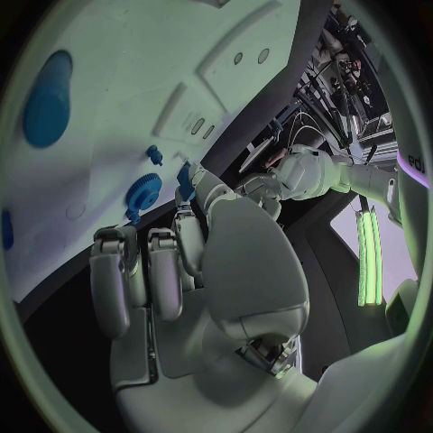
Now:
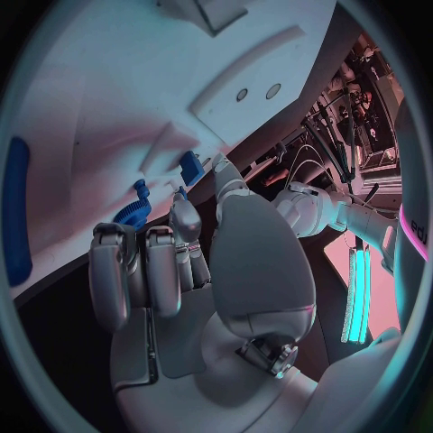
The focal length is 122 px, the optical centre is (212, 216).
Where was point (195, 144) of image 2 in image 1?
[201, 107]
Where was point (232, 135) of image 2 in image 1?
[232, 102]
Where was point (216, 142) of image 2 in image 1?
[218, 108]
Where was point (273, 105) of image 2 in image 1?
[265, 72]
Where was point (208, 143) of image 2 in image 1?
[212, 109]
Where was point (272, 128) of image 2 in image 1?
[267, 99]
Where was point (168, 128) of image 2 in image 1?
[179, 88]
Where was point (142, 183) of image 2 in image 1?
[154, 148]
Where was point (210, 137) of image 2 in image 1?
[213, 103]
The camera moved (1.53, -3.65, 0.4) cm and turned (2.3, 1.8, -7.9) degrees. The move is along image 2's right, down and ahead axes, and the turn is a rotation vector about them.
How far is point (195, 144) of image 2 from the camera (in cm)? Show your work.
Match in image 1: (201, 107)
Lens distortion: too large to triangulate
Depth by eye ≈ 11.8 cm
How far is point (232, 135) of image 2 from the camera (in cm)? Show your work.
Match in image 1: (232, 102)
Lens distortion: too large to triangulate
Depth by eye ≈ 15.3 cm
